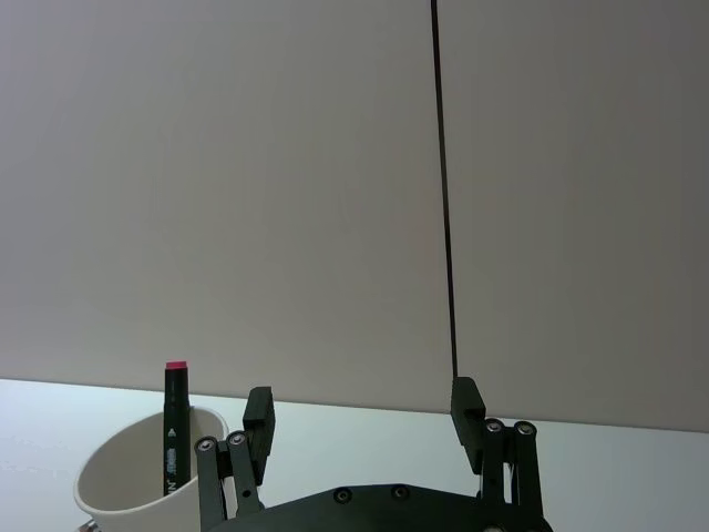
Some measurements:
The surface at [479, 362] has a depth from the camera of 403 millimetres.
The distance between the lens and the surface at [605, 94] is 295 millimetres.
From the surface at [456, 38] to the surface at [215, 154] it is 229 millimetres.
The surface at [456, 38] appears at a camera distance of 309 millimetres.
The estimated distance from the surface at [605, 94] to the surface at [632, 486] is 294 millimetres.
